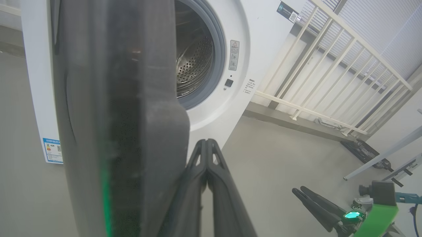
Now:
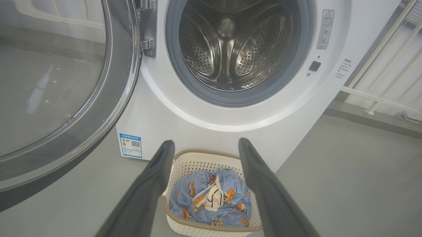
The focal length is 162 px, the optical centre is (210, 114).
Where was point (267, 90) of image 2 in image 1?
[193, 100]
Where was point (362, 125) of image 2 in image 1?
[287, 128]
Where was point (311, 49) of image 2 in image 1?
[224, 70]
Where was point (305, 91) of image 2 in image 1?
[223, 102]
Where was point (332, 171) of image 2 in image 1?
[257, 167]
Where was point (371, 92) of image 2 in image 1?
[295, 102]
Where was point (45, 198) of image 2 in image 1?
out of view
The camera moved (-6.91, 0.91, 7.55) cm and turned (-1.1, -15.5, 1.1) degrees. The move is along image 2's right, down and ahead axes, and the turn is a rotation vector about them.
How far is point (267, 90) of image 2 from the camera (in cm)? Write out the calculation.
Match in image 1: (193, 100)
Lens distortion: small
Corrected for the turn = (193, 100) rotated by (1.1, 15.5, -1.1) degrees = (237, 97)
Parallax in x = 237 - 267 = -30 px
Pixels from centre = 237 - 210 = 27 px
Depth = (focal length * move right - pixels from centre * move ahead) / parallax = (162 * (-6.91) - 27 * 7.55) / (-30) = (-1119.42 - 203.85) / (-30) = -1323.27 / (-30) = 44.1 cm
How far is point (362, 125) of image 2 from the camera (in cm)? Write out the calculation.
Match in image 1: (287, 128)
Lens distortion: too large to triangulate
Estimated depth: about 133.4 cm
